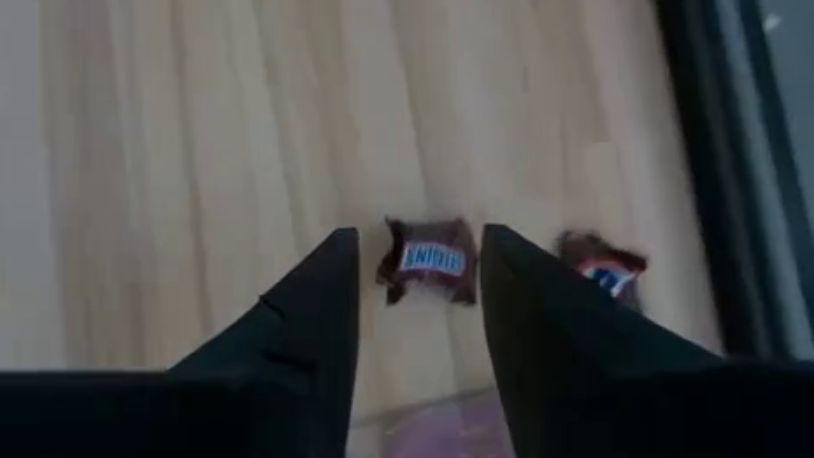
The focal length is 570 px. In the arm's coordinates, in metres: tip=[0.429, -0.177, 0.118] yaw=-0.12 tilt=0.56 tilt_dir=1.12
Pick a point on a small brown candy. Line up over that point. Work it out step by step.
Small brown candy: at (430, 257)
Going straight down, the gripper lands at: (317, 251)
Offset right in the picture ≈ 0.040 m
Offset up in the picture ≈ -0.002 m
Picture right, in the arm's axes = (cos(yaw), sin(yaw)) = (cos(-0.12), sin(-0.12)) = (0.993, -0.120)
Picture up, in the arm's axes = (-sin(yaw), cos(yaw)) = (0.120, 0.993)
Move = offset right × picture right + offset up × picture up = 0.040 × (0.993, -0.120) + (-0.002) × (0.120, 0.993) = (0.039, -0.007) m
Target = tip + move = (0.429, -0.177) + (0.039, -0.007) = (0.468, -0.184) m
Length of the move = √(0.039² + (-0.007)²) = 0.040 m
Already lined up (within 0.02 m)? 0.040 ≥ 0.02, so no
